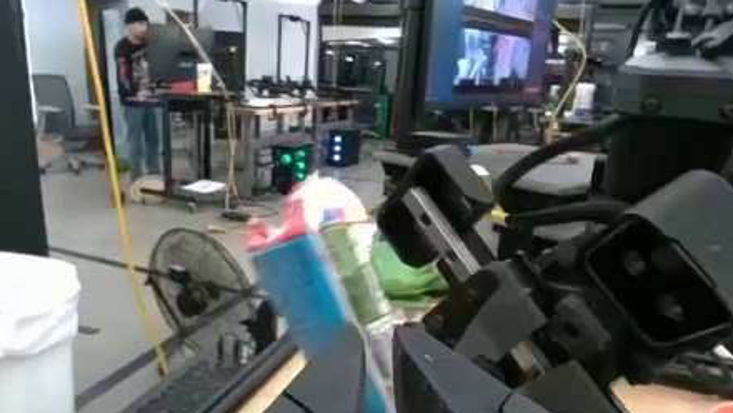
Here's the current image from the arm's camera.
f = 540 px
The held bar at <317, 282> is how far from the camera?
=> 14.2 centimeters.
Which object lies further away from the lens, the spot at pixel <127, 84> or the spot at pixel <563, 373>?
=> The spot at pixel <127, 84>.
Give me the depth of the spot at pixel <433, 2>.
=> 111.3 centimeters.
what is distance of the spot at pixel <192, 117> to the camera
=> 392.9 centimeters.
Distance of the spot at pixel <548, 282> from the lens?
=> 21.6 centimeters.
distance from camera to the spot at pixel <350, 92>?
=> 511.6 centimeters.
